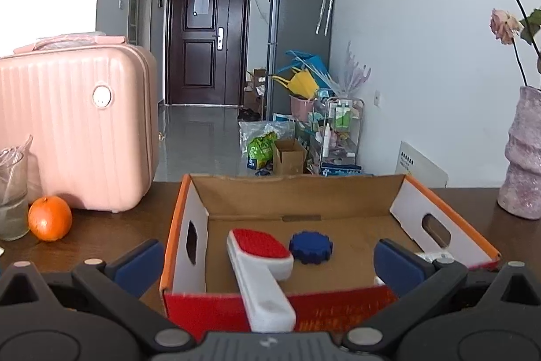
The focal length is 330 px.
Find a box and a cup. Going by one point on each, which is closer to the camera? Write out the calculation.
Box: pixel (290, 154), depth ~ 225.2 cm
Cup: pixel (1, 184), depth ~ 34.8 cm
Depths: 34.8 < 225.2
Answer: cup
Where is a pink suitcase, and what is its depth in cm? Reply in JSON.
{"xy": [87, 102], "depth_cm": 37.1}
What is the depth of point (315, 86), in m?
2.525
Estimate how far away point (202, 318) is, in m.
0.234
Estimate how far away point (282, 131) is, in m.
2.744
